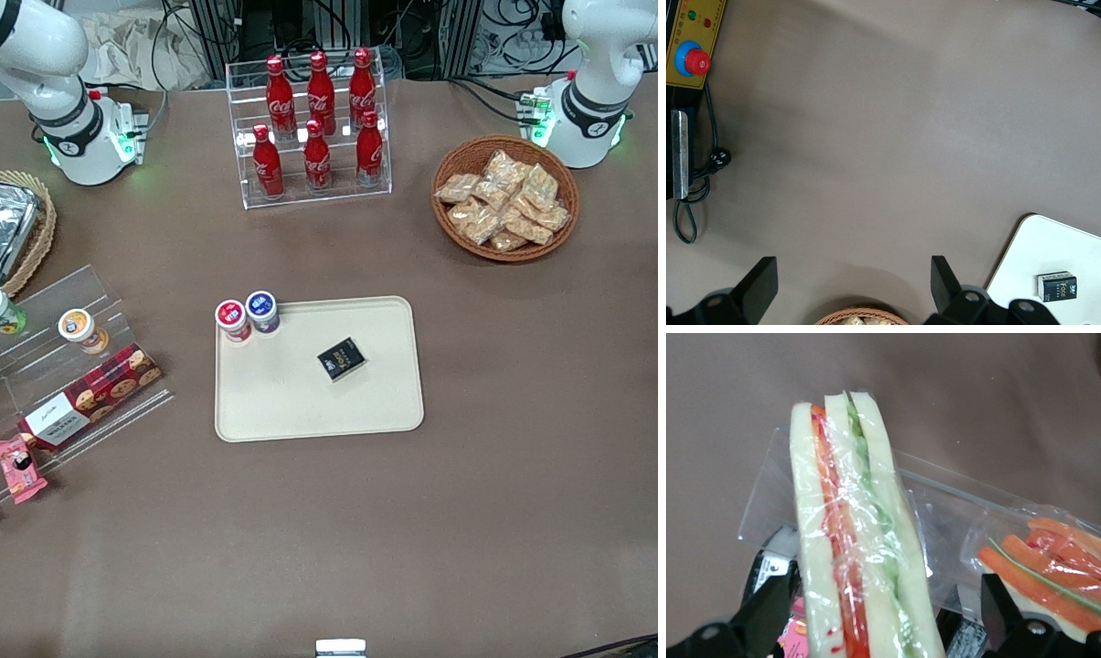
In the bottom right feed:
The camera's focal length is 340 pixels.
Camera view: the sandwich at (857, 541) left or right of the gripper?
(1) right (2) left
(2) left
